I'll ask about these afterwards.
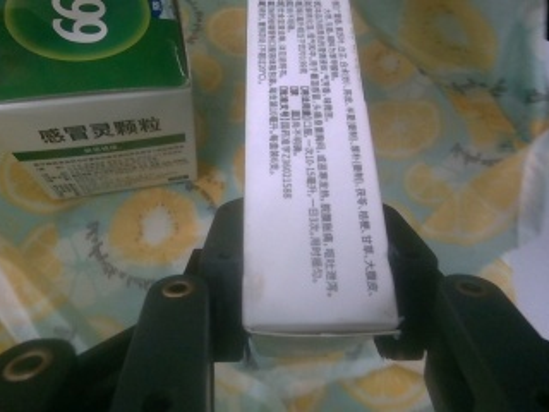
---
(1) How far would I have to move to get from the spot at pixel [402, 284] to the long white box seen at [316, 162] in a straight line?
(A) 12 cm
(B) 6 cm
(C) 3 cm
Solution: (C) 3 cm
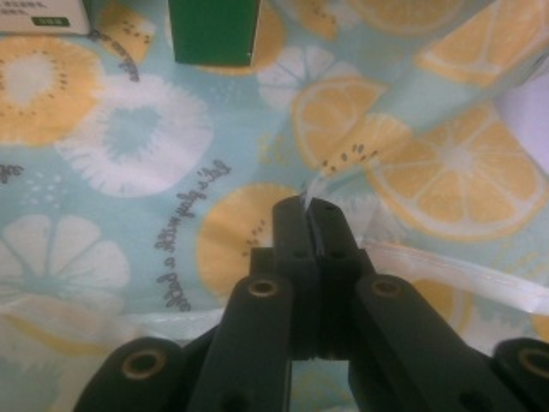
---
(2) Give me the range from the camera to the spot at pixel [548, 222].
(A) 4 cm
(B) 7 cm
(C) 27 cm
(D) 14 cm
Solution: (D) 14 cm
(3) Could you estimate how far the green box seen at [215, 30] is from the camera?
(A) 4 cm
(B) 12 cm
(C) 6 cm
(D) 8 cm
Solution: (B) 12 cm
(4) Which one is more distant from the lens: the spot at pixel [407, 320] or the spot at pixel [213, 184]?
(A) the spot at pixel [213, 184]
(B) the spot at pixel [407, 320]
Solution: (A) the spot at pixel [213, 184]
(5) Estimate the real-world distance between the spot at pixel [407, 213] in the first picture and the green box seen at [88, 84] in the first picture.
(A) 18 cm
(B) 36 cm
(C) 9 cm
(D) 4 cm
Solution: (A) 18 cm
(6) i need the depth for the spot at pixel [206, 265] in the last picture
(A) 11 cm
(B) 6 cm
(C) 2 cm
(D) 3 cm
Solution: (A) 11 cm
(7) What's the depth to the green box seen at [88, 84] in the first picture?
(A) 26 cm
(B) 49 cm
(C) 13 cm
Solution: (C) 13 cm
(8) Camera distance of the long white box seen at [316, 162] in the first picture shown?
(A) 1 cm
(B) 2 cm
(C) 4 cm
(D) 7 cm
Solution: (D) 7 cm
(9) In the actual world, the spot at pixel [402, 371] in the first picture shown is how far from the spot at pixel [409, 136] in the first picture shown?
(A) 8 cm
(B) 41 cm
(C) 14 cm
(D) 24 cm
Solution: (C) 14 cm
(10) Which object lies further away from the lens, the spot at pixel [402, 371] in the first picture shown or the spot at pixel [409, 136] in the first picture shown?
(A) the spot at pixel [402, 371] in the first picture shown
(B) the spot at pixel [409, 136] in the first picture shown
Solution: (B) the spot at pixel [409, 136] in the first picture shown
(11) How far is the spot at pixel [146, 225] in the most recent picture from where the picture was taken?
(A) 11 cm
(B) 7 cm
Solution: (A) 11 cm
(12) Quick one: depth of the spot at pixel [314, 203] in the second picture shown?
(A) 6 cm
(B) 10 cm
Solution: (B) 10 cm
